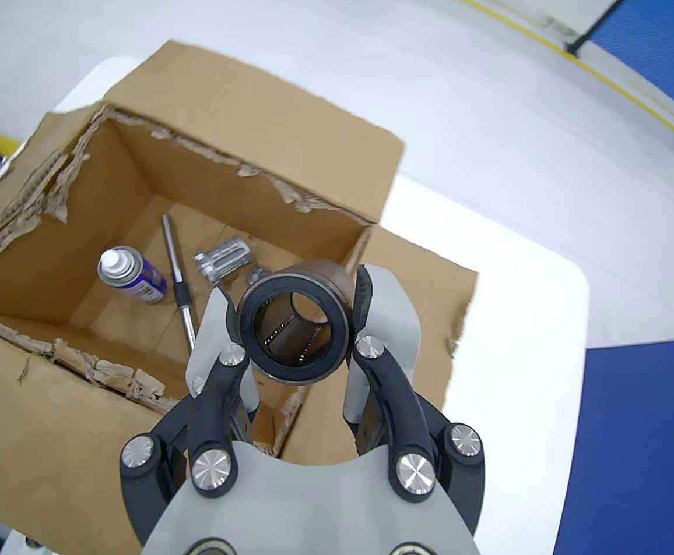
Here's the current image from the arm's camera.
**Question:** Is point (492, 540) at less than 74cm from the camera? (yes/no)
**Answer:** Yes.

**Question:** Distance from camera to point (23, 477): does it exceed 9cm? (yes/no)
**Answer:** Yes.

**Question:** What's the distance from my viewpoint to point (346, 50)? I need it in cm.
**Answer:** It's about 152.9cm away.

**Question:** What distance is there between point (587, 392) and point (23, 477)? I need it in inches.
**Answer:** The distance is about 43.5in.

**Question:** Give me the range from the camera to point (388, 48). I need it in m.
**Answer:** It's 1.613m away.

